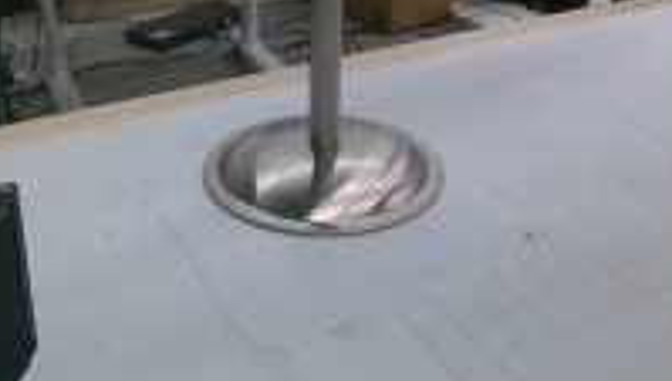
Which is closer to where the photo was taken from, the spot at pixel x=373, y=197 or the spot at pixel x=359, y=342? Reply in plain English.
Pretty sure it's the spot at pixel x=359, y=342.
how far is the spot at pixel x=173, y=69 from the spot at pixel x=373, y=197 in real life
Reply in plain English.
About 193 cm apart.
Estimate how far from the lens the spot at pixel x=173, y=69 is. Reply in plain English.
The spot at pixel x=173, y=69 sits about 225 cm away.
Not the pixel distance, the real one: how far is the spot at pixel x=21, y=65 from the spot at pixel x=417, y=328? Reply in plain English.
It comes to 217 cm.
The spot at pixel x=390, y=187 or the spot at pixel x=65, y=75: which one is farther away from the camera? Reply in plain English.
I'd go with the spot at pixel x=65, y=75.
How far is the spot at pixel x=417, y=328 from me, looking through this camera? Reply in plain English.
Somewhere near 35 cm.
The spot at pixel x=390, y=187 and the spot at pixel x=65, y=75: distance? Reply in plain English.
Close to 171 cm.
